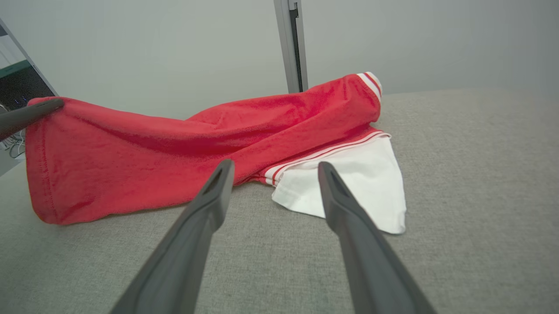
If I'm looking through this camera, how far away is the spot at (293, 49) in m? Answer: 0.606
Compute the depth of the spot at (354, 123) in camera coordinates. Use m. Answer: 0.255
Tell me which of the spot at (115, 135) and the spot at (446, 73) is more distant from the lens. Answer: spot at (446, 73)
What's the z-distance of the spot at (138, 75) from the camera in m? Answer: 0.730
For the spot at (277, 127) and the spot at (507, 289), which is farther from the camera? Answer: spot at (277, 127)
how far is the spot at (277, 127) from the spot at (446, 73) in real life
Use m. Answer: 0.579
